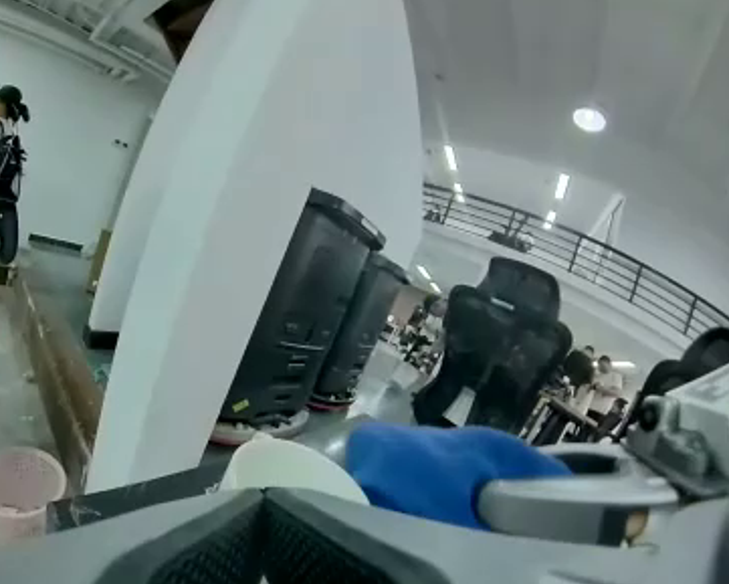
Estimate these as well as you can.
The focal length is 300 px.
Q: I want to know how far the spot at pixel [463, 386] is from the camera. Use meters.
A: approx. 1.277 meters
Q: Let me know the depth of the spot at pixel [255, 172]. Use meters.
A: approx. 0.555 meters
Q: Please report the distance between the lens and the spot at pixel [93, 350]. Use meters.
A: approx. 1.115 meters
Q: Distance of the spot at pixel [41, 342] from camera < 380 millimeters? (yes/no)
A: no
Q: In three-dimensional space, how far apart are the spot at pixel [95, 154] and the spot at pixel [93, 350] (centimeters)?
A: approx. 324.9 centimeters
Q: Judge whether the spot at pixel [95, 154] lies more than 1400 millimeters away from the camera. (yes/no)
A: yes
